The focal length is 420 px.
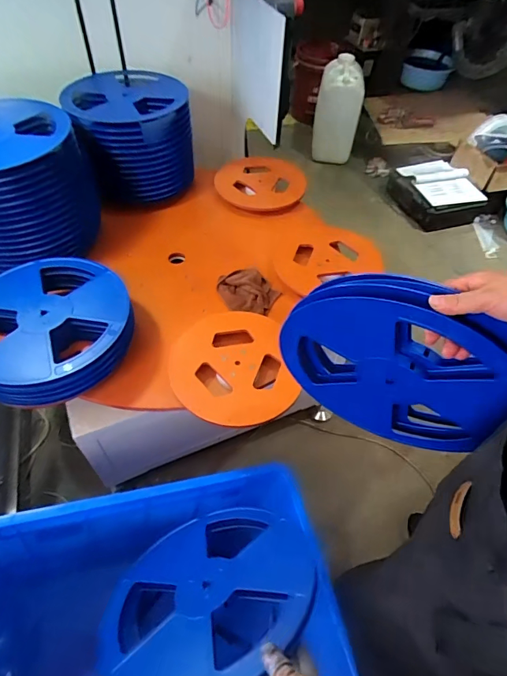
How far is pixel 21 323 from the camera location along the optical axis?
2.685 ft

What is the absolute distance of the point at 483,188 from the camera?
2.041 m

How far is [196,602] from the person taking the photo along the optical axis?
1.956 feet

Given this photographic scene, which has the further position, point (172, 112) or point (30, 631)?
point (172, 112)

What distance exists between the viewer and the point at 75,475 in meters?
1.241

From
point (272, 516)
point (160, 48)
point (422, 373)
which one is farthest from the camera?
point (160, 48)

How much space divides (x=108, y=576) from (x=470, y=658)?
960mm

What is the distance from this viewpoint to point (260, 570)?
625mm

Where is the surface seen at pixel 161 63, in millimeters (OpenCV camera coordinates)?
(-298, -893, 1362)

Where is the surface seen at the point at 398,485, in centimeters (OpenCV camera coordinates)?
(42.1, 42.8, 121.5)

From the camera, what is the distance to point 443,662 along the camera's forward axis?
14.21 inches

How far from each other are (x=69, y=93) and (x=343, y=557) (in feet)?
4.644

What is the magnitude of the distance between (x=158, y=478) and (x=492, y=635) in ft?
3.345

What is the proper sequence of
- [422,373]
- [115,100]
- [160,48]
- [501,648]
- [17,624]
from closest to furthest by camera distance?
1. [501,648]
2. [422,373]
3. [17,624]
4. [115,100]
5. [160,48]

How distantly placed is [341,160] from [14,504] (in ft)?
7.598

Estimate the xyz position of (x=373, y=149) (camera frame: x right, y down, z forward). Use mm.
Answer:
(677, -1060, 2356)

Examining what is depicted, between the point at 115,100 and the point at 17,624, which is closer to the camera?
the point at 17,624

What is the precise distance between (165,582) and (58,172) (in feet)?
2.921

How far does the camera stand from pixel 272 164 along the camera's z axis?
136.2 centimetres

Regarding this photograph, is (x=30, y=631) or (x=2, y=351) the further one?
(x=30, y=631)

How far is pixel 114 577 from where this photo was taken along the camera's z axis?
1053 millimetres

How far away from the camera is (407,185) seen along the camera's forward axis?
80.51 inches

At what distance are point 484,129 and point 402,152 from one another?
16.50 inches
